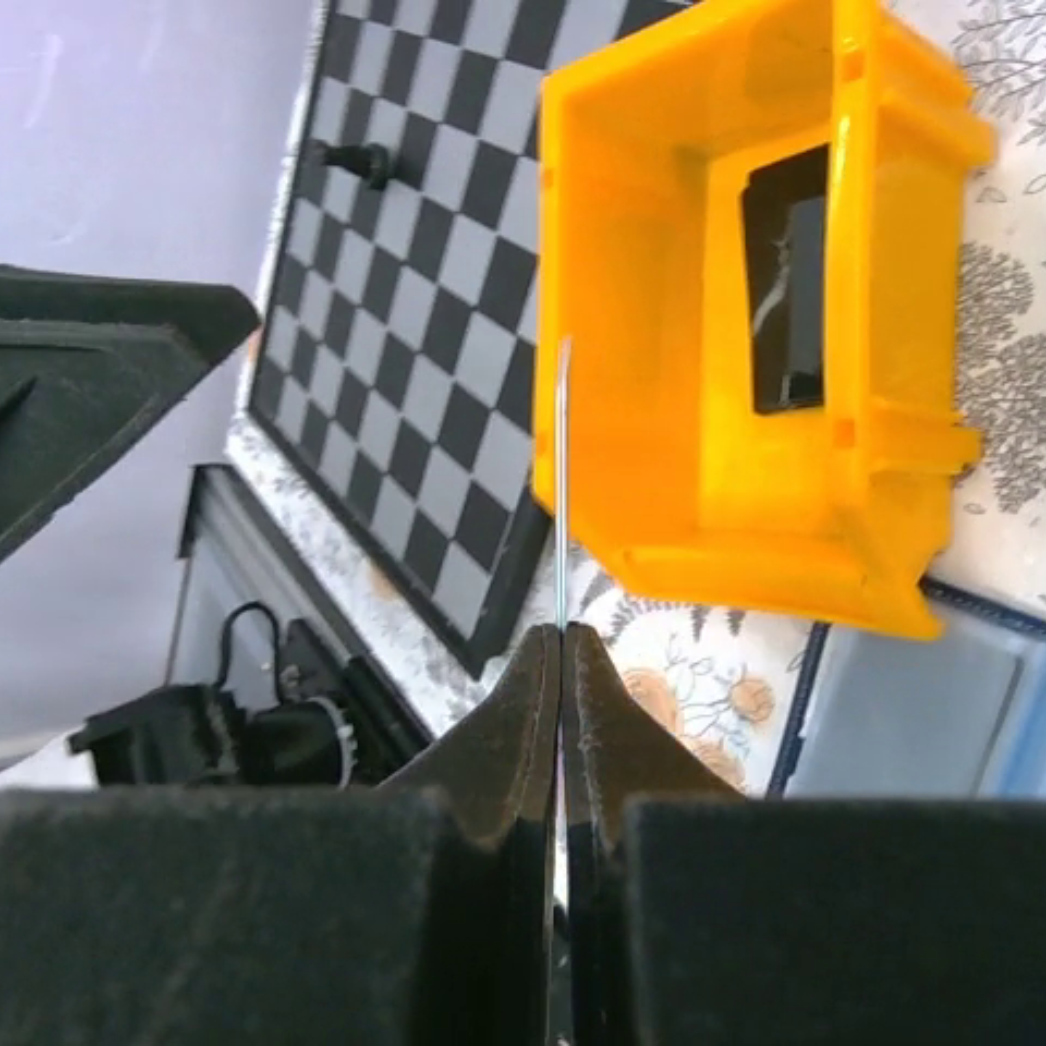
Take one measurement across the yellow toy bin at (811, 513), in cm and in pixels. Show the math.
Physical size ≈ 13.0 cm
Edge pixels: (539, 301), (952, 322)
Apparent size = √((952 − 539)² + (322 − 301)²) = 414 px
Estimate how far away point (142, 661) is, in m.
0.796
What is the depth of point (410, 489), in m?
0.453
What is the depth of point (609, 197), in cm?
29.8
